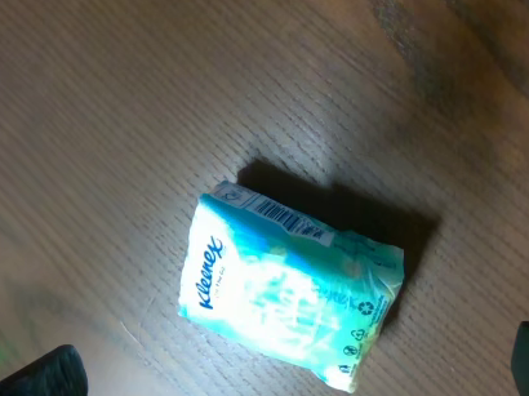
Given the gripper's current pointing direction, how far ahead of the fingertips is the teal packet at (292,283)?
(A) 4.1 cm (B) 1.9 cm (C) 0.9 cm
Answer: (A)
